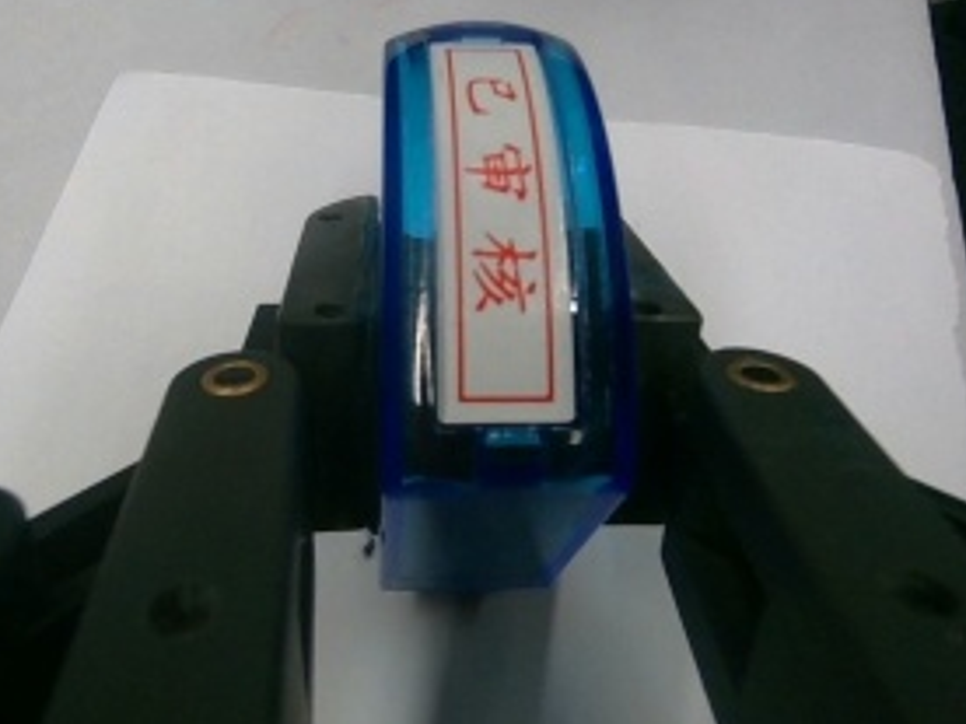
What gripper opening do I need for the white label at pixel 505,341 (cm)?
1.3 centimeters
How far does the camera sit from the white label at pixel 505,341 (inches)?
2.9 inches
